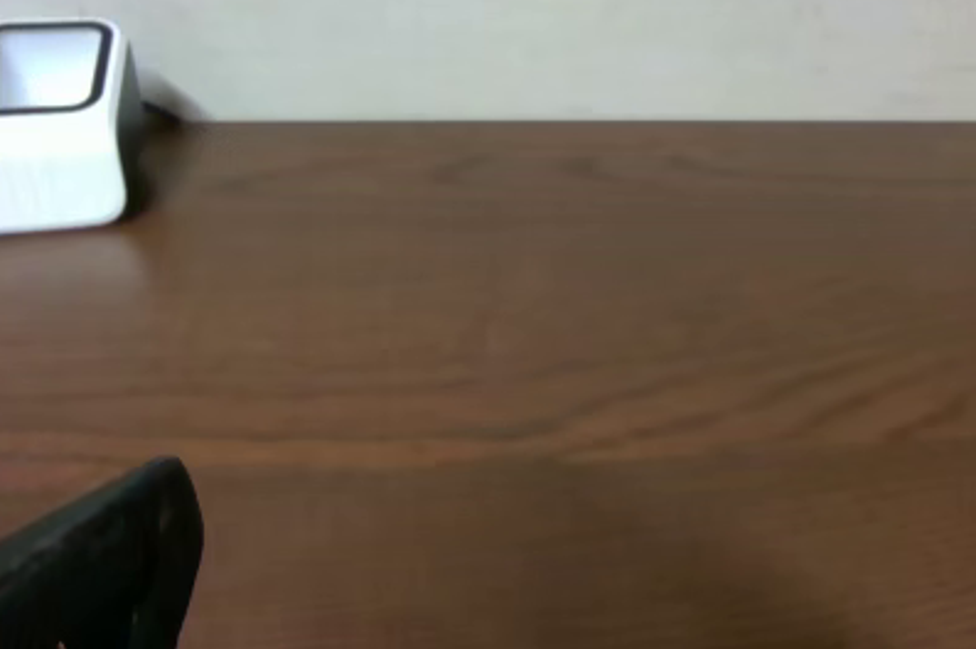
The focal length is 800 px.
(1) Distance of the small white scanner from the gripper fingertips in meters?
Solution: 0.446
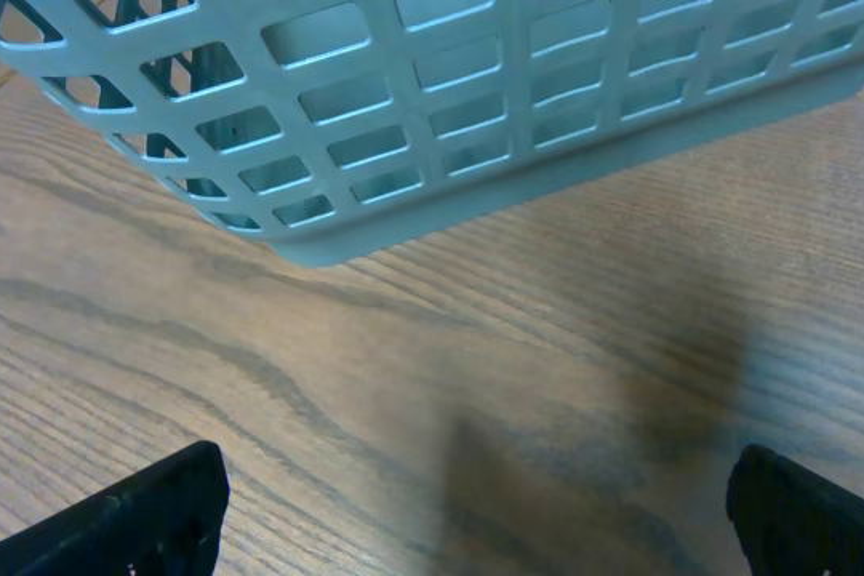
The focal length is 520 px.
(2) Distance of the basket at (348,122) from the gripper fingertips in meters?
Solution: 0.115
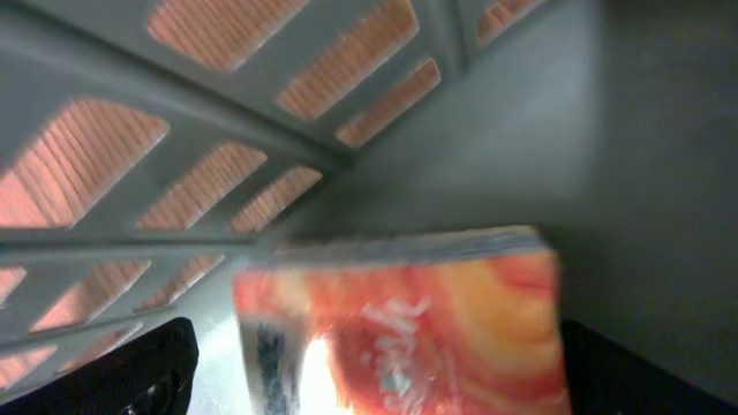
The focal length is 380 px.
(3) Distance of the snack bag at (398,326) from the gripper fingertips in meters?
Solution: 0.025
